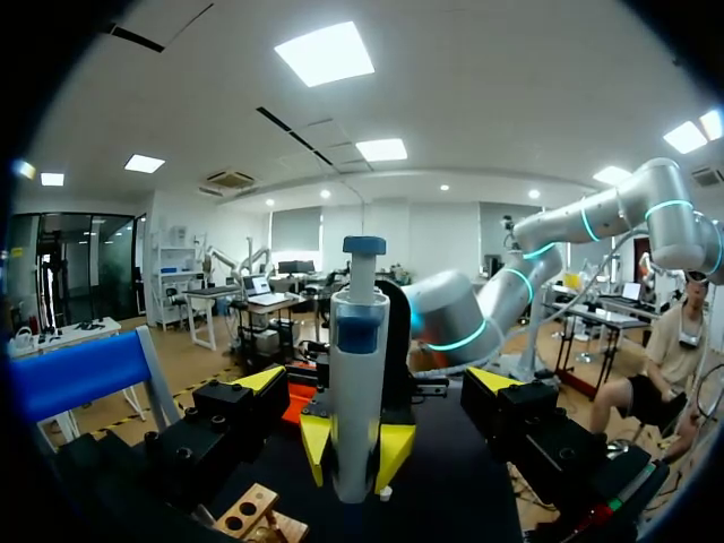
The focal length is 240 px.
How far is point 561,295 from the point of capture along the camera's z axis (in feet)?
11.25

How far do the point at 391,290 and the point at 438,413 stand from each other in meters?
0.47

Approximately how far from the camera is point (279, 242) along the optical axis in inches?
235.19

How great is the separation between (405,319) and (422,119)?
2.61 m

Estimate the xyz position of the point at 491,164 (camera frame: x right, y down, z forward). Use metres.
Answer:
(1.769, -1.781, 2.988)

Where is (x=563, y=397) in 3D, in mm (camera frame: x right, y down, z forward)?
(1681, 1016, 1441)

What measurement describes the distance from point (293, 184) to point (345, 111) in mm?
2340

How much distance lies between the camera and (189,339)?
8.952 ft

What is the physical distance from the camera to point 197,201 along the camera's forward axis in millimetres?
3863

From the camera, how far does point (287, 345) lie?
8.769ft

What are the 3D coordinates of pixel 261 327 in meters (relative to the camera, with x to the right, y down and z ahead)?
(-1.390, 0.555, 2.724)

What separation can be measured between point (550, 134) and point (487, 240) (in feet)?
10.81

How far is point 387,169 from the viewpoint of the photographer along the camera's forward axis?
3.61m

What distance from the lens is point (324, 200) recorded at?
526.8 cm

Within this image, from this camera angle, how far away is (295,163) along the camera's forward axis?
3.20 metres

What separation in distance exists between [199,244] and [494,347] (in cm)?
540.4

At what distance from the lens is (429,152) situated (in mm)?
2889

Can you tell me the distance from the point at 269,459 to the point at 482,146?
3403mm

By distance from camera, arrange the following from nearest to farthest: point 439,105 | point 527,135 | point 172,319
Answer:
1. point 439,105
2. point 527,135
3. point 172,319

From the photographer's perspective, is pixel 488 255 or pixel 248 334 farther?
pixel 488 255

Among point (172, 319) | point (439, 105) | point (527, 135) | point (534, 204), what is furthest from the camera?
point (534, 204)

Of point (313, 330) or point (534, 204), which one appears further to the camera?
point (534, 204)

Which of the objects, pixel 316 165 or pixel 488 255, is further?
pixel 488 255
